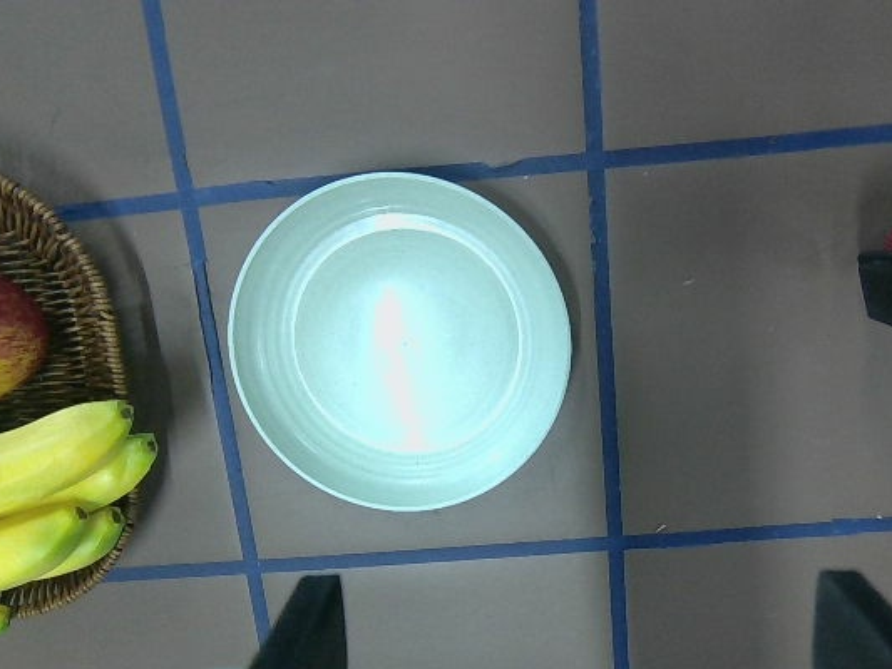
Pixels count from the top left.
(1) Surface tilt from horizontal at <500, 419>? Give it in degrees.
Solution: 19 deg
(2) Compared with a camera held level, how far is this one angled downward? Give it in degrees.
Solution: 78 deg
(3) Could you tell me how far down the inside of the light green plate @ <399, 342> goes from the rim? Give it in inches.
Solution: 0.7in
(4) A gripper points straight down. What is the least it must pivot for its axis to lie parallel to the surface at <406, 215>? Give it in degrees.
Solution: 69 deg
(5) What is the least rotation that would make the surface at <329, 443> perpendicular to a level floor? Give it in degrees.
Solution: 68 deg
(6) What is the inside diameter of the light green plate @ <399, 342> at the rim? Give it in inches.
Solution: 7.3in
